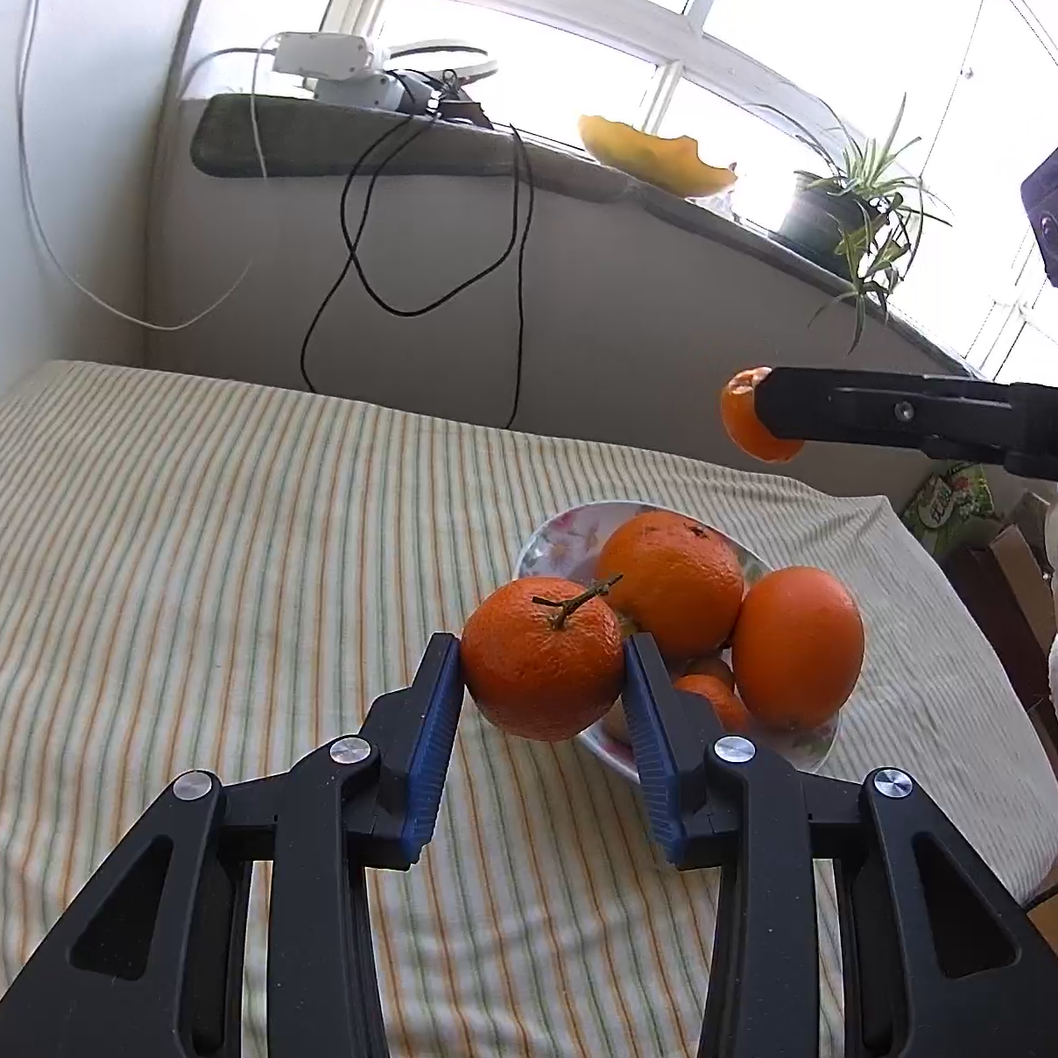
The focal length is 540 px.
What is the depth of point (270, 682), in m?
0.188
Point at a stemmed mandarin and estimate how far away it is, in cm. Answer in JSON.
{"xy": [542, 659], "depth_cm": 10.4}
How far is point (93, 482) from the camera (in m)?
0.217
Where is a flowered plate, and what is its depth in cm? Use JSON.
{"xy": [553, 532], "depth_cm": 26.5}
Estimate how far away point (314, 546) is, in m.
0.245
